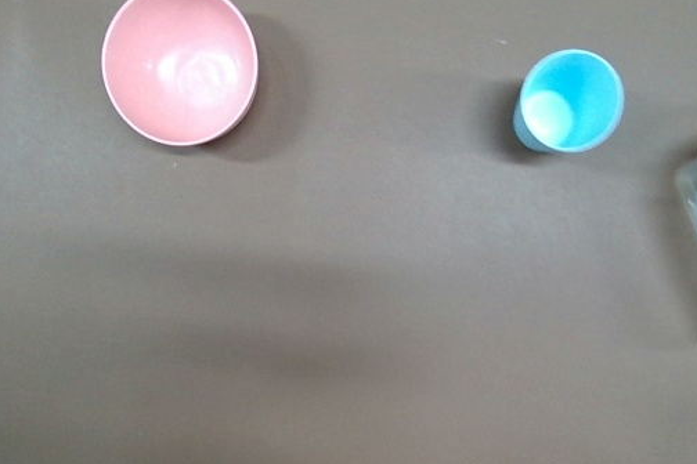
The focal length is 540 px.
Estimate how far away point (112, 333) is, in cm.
53.9
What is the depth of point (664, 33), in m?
0.472
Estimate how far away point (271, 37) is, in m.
0.494
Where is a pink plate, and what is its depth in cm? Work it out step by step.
Location: (179, 62)
Edges: (110, 97), (249, 28)
Span in pixels = sqrt((249 - 110)^2 + (97 - 28)^2) = 155 px
Actual span: about 13.7 cm
Depth = focal length * actual span / span in pixels = 540 * 13.7 / 155 = 47.7 cm
